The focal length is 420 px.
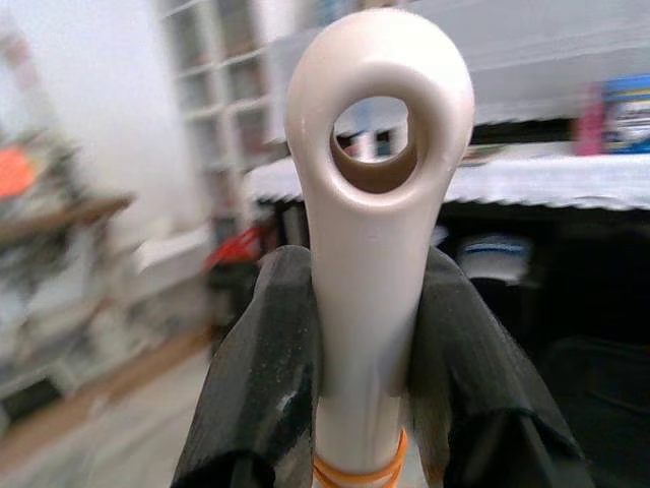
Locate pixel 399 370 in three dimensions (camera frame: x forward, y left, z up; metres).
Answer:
(0.079, -0.013, -0.025)

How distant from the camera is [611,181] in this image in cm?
90.5

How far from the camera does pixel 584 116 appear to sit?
0.954 m

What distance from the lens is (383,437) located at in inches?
3.54

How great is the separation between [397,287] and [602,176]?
3.413 feet

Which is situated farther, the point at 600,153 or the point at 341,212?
the point at 600,153

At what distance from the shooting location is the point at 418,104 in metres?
0.061

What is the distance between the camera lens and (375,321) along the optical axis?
0.233 feet

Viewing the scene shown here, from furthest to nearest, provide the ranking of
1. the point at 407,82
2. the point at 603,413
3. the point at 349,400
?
the point at 603,413
the point at 349,400
the point at 407,82

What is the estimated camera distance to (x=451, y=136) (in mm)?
62

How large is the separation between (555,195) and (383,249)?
3.415 ft

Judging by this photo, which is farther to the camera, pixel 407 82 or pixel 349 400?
pixel 349 400

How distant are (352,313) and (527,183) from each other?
104.2 centimetres

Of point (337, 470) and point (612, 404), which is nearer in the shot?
point (337, 470)

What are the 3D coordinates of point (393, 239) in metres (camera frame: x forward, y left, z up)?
(0.064, -0.010, 0.000)

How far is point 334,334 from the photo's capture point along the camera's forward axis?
0.074 meters

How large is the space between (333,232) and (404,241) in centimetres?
1.1

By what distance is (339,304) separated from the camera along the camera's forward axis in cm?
7.1

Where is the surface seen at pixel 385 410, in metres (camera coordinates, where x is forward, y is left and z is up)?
(0.085, -0.011, -0.034)

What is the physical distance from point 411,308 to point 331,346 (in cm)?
1.6

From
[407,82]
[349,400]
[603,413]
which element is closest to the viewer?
[407,82]

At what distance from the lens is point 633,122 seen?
3.000 feet

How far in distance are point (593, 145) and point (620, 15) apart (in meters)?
0.330
